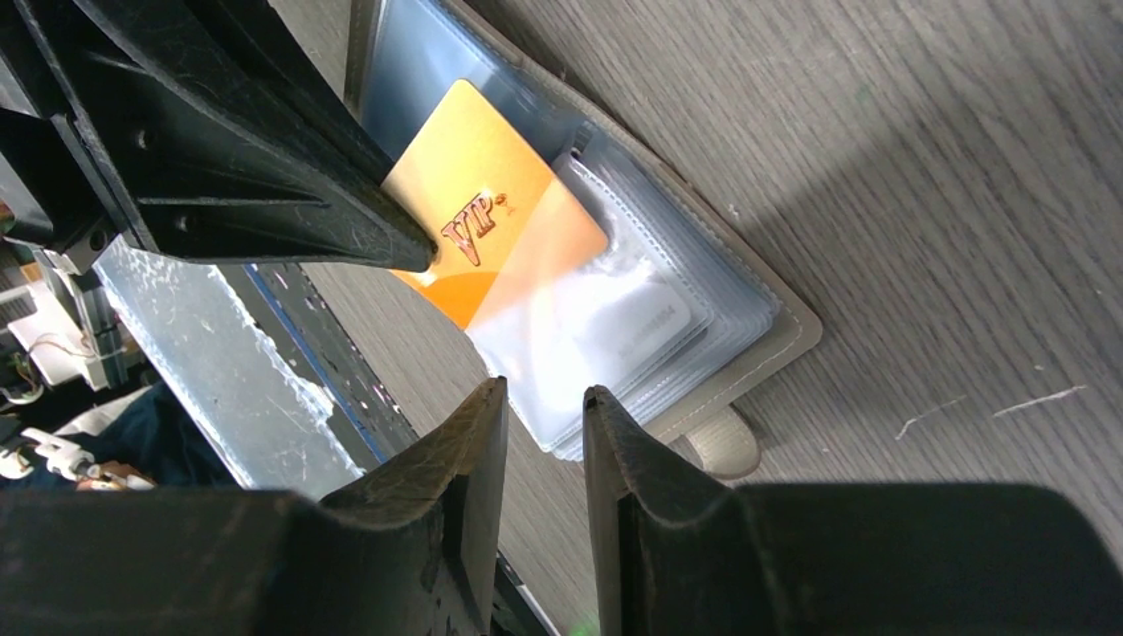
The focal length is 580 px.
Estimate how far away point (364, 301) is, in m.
0.28
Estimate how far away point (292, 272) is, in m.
0.32
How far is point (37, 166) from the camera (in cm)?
14.2
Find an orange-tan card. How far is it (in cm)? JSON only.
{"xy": [473, 182], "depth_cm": 15.6}
